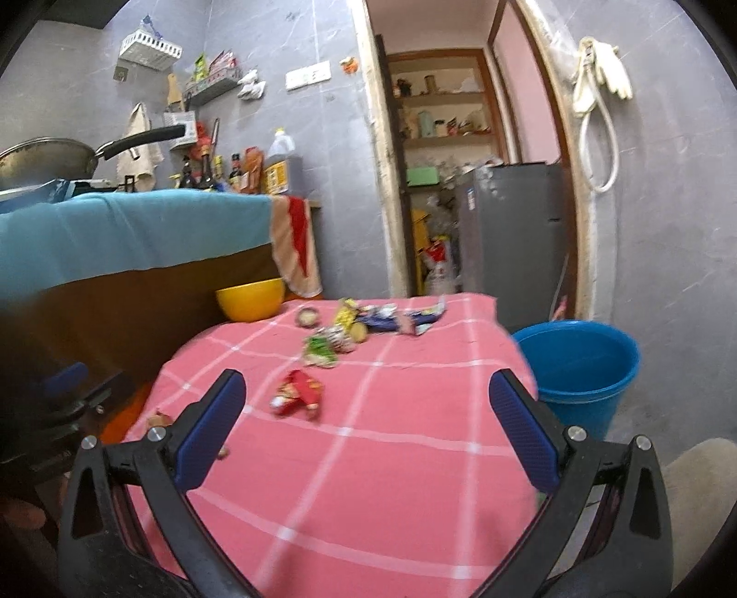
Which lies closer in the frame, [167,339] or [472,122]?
[167,339]

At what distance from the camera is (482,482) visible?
0.492ft

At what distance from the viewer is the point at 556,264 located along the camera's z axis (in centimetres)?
112.4

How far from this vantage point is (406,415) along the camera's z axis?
0.711 feet

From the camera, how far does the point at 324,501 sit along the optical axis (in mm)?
145

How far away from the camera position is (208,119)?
910 millimetres

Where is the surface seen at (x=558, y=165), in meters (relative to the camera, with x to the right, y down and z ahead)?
(0.926, -0.605, 1.009)

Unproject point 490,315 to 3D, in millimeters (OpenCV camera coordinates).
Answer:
(196, 35, 405)

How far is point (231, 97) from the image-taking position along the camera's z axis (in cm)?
86.7

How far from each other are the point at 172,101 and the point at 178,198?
2.636ft

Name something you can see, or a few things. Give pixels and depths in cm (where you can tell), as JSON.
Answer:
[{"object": "beige mat", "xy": [700, 483]}, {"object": "crumpled red wrapper", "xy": [298, 394], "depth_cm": 23.8}, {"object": "blue bucket", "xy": [578, 368], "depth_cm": 45.4}]

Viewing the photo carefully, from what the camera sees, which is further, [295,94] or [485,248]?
[485,248]

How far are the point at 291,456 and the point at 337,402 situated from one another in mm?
71

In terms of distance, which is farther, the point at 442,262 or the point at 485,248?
the point at 442,262

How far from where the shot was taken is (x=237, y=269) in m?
0.55

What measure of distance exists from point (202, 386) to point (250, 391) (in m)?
0.07

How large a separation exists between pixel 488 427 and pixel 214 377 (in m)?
0.30

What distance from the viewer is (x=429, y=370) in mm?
271
